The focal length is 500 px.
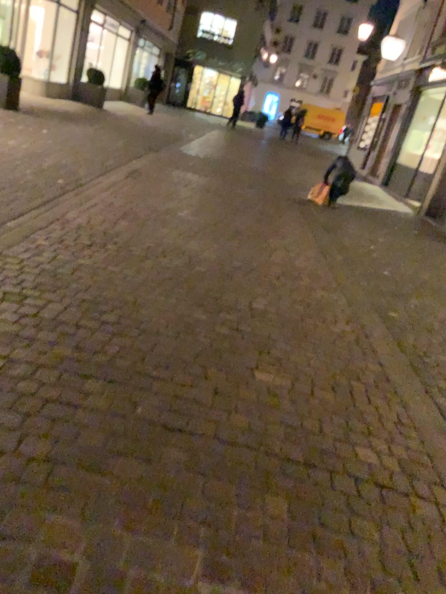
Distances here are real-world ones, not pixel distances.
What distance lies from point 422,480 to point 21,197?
13.3ft

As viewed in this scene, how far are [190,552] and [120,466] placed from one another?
399 millimetres

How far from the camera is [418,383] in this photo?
317 centimetres

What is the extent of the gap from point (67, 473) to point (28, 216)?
303 cm

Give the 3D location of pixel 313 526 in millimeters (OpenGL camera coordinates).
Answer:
(318, -824, -1734)

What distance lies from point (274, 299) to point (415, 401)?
1255 mm

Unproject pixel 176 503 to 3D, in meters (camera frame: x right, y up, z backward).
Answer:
(-0.15, -0.71, -1.65)

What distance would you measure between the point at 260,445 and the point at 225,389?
0.39m

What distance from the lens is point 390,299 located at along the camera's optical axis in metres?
4.62

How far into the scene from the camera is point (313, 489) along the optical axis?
6.26ft

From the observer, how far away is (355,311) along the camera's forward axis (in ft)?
13.4

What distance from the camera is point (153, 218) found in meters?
4.98

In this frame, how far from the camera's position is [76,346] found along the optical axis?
7.92 feet

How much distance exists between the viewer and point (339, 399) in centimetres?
265

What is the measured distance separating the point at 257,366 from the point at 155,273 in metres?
1.23

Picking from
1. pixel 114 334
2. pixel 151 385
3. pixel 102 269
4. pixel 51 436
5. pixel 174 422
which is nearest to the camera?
pixel 51 436

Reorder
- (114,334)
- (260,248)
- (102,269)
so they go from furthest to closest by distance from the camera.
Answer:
(260,248)
(102,269)
(114,334)

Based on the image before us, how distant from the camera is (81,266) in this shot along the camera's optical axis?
3369mm

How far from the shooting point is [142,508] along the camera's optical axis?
5.23ft

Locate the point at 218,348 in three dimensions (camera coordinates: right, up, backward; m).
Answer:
(-0.02, -0.32, -2.76)

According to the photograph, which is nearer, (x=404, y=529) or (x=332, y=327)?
(x=404, y=529)

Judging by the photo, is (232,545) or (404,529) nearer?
(232,545)
